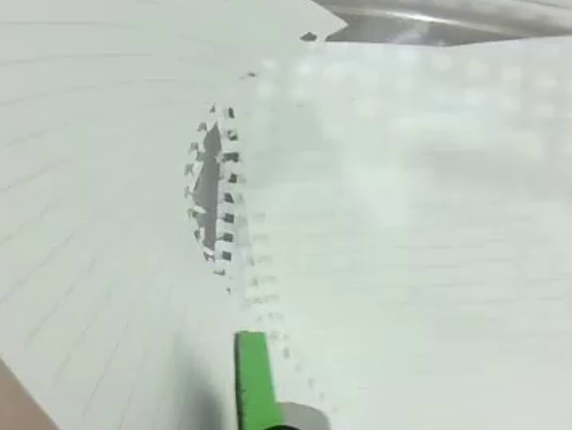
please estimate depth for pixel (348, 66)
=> 0.199 m
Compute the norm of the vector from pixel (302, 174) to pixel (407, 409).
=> 0.109 m
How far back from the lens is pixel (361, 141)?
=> 0.207 m
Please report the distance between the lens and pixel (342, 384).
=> 0.241 m
